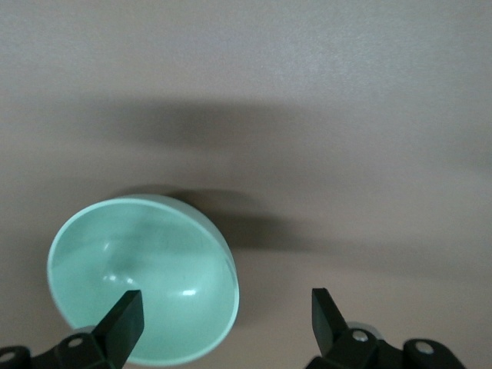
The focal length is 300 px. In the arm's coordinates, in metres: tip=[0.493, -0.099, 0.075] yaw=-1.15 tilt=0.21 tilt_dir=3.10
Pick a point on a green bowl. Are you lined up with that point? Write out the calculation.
Green bowl: pixel (151, 244)
Where the gripper would land: (235, 262)
Gap right in the image ≈ -0.076 m
Gap up in the image ≈ -0.014 m, after correcting for the viewing angle (in raw pixels, the point is above the landing spot)
Image right, in the arm's axes = (cos(yaw), sin(yaw)) = (cos(-1.15), sin(-1.15)) = (0.408, -0.913)
Image up, in the arm's axes = (-sin(yaw), cos(yaw)) = (0.913, 0.408)
Move = gap right * image right + gap up * image up = -0.076 * (0.408, -0.913) + (-0.014) * (0.913, 0.408) = (-0.044, 0.064) m
New position = tip + move = (0.493, -0.099) + (-0.044, 0.064) = (0.449, -0.035) m
Distance to move = sqrt((-0.044)^2 + 0.064^2) = 0.078 m
Lined up (within 0.02 m)? 0.078 >= 0.02, so no
